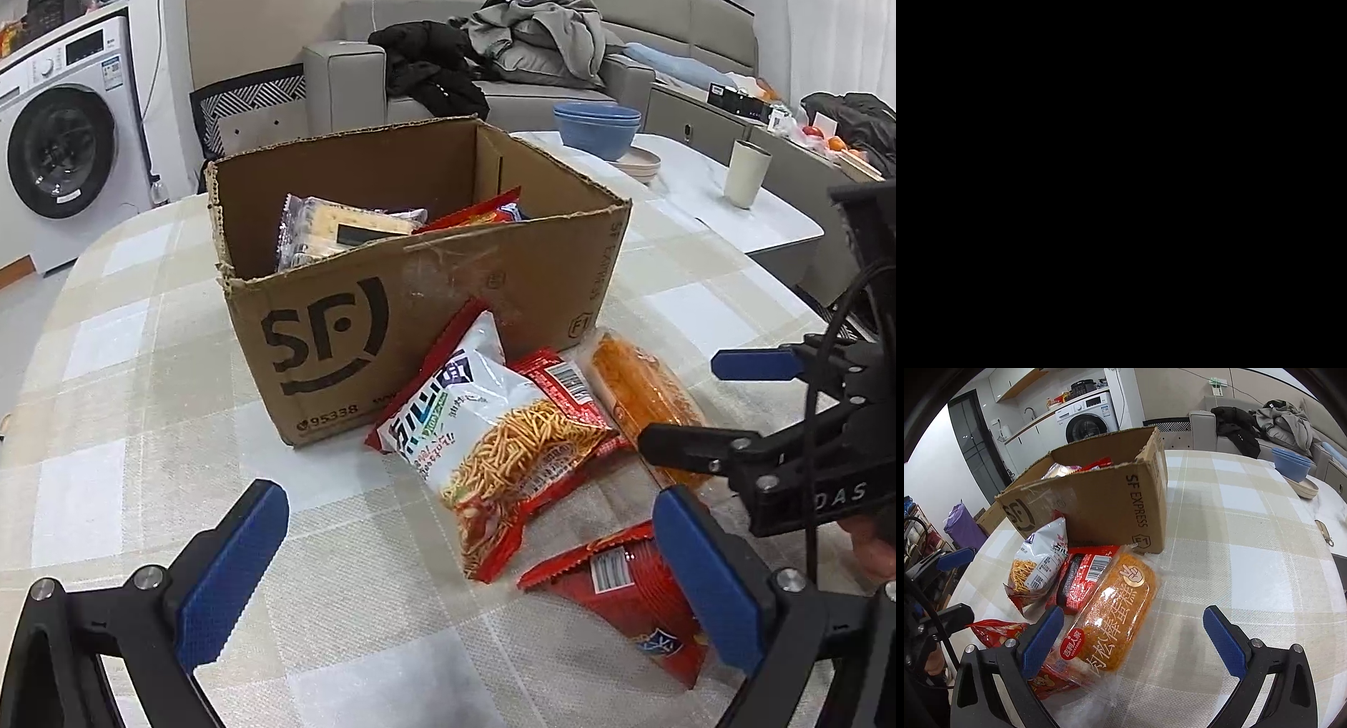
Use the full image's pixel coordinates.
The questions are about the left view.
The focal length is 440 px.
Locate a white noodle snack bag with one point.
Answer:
(484,432)

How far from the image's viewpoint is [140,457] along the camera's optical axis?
25.1cm

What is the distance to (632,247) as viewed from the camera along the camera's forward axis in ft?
1.548

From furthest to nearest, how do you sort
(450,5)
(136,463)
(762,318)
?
(450,5), (762,318), (136,463)

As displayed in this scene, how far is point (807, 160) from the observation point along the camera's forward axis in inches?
45.18

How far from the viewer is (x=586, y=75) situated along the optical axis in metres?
2.108

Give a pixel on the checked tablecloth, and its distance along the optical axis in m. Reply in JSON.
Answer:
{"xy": [148, 367], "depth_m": 0.313}

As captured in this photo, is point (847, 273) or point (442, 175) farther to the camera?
point (847, 273)

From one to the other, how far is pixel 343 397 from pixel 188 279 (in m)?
0.295

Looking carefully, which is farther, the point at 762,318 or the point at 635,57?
the point at 635,57

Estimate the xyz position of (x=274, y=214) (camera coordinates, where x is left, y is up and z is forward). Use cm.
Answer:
(14.6, 12.5, 33.6)

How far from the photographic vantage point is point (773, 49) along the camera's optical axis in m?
2.702

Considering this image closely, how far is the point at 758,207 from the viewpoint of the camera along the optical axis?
1058mm

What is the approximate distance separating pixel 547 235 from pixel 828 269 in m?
1.831

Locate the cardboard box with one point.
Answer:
(413, 310)

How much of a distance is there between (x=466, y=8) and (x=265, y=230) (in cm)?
286.0

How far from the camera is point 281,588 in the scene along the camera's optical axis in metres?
0.200

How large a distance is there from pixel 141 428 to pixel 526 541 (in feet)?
0.909

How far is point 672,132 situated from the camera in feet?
5.867

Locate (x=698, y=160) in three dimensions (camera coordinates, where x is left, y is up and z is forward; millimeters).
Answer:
(-908, 749, 1311)
